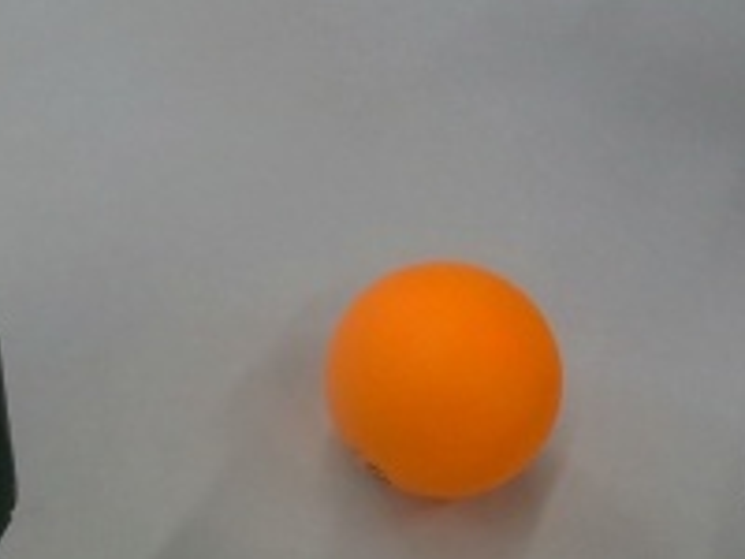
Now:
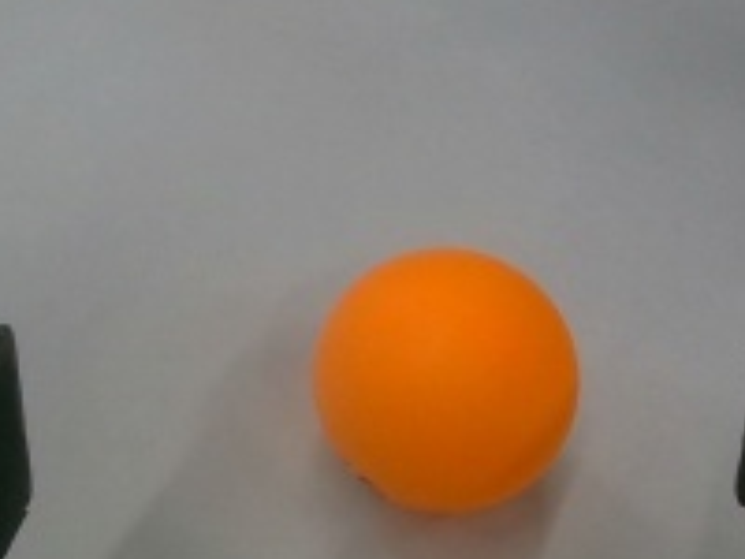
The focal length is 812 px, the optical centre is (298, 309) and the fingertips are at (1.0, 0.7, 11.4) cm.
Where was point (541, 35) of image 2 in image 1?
[531, 79]
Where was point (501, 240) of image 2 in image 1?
[493, 264]
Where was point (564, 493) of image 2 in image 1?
[552, 485]
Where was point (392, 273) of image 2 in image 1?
[397, 283]
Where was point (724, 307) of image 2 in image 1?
[699, 319]
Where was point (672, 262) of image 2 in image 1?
[650, 281]
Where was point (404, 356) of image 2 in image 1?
[408, 355]
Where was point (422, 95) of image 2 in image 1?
[421, 131]
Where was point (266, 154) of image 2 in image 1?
[275, 183]
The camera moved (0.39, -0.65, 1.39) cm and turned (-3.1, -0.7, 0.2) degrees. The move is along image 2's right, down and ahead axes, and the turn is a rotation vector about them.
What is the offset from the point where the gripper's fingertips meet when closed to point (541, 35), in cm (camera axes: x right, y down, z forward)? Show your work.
In image 1: (531, 79)
Lens distortion: small
With the camera's turn undone = (531, 79) rotated by (3.1, 0.7, -0.2) degrees = (545, 29)
Shift in y = 29 - 35 = -6 px, too small to triangulate
Estimated depth: about 23.0 cm
Right of the camera = (x - centre x) * depth / focal length = (541 - 298) * 23.0 / 812 = 6.9 cm
Down from the camera = (y - centre y) * depth / focal length = (35 - 309) * 23.0 / 812 = -7.8 cm
Offset = (right, down, depth) - fingertips = (6.9, -7.8, 23.0) - (1.0, 0.7, 11.4) = (5.9, -8.5, 11.6) cm
Is that point where the fingertips would close? no
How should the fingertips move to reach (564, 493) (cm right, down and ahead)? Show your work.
In image 1: (552, 485)
Lens distortion: small
With the camera's turn undone = (552, 485) rotated by (3.1, 0.7, -0.2) degrees = (561, 439)
Shift in y = 439 - 493 = -54 px
Pixels from centre = 439 - 309 = 130 px
Depth = (focal length * move down - pixels from centre * move ahead) / shift = (812 * (-0.65) - 130 * 1.39) / (-54) = (-527.8 - 180.7) / (-54) = -708.5 / (-54) = 13.1 cm
Right of the camera = (x - centre x) * depth / focal length = (564 - 298) * 13.1 / 812 = 4.3 cm
Down from the camera = (y - centre y) * depth / focal length = (493 - 309) * 13.1 / 812 = 3.0 cm
Offset = (right, down, depth) - fingertips = (4.3, 3.0, 13.1) - (1.0, 0.7, 11.4) = (3.3, 2.3, 1.7) cm
Is that point where the fingertips would close? no
